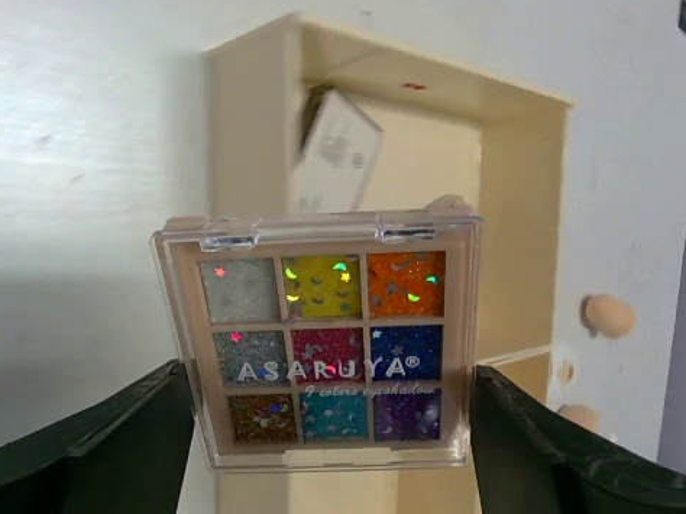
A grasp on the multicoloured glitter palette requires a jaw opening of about 70 millimetres.
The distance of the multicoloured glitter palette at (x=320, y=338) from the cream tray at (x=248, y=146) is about 154 millimetres.
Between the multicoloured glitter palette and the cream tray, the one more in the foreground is the multicoloured glitter palette.
